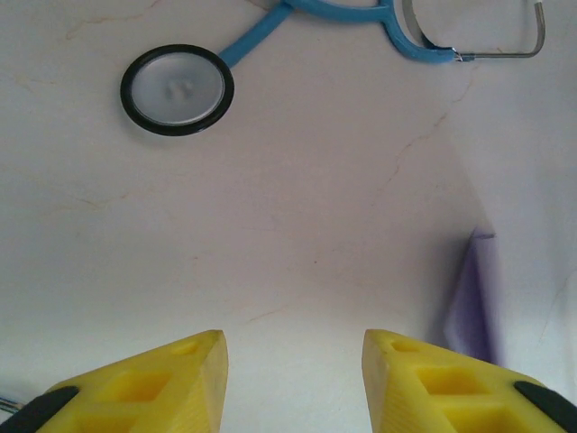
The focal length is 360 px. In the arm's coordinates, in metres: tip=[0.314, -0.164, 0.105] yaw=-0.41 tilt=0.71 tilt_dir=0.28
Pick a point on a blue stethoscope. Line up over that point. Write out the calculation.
Blue stethoscope: at (178, 90)
Where the gripper would land: (190, 286)
Error right in the picture ≈ -0.008 m
Error up in the picture ≈ 0.089 m
Picture right, in the arm's axes = (cos(yaw), sin(yaw)) = (cos(-0.41), sin(-0.41)) = (0.917, -0.399)
Picture up, in the arm's axes = (-sin(yaw), cos(yaw)) = (0.399, 0.917)
Move = error right × picture right + error up × picture up = -0.008 × (0.917, -0.399) + 0.089 × (0.399, 0.917) = (0.028, 0.085) m
Goal = tip + move = (0.314, -0.164) + (0.028, 0.085) = (0.342, -0.079) m
Distance to move = √(0.028² + 0.085²) = 0.089 m
Lined up to begin with (within 0.02 m)? 0.089 ≥ 0.02, so no
